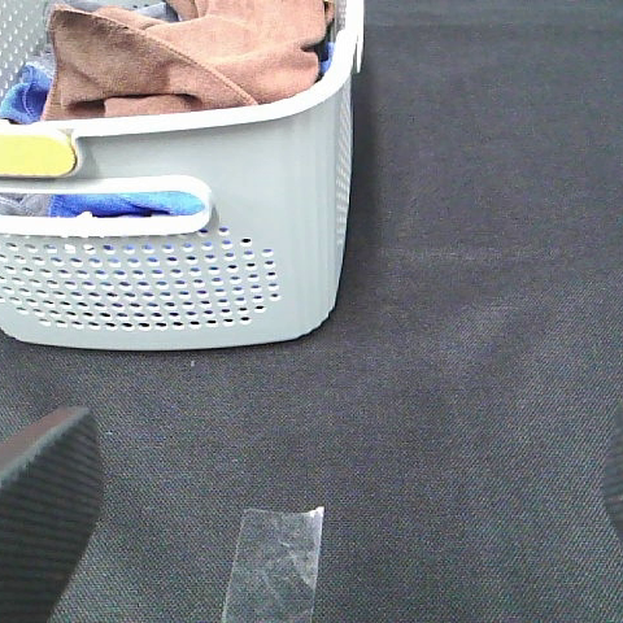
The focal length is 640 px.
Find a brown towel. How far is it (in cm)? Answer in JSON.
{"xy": [182, 59], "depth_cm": 43.0}
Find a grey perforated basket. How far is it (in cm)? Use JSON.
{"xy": [164, 278], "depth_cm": 35.6}
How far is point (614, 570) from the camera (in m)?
0.334
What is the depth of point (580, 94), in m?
0.604
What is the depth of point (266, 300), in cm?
38.0
